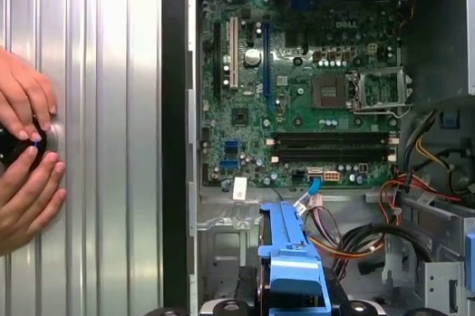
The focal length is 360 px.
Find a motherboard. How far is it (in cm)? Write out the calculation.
Location: (305, 87)
Endpoints: (303, 186), (305, 11)
Size in pixels = √((305 - 303)² + (186 - 11)²) = 175 px
Real size ≈ 21.9 cm
Depth = focal length · real size / size in pixels = 360 · 21.9 / 175 = 45.1 cm
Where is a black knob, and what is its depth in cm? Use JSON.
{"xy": [1, 146], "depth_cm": 41.2}
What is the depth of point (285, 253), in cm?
14.1
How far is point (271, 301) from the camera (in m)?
0.121
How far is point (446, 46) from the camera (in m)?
0.343
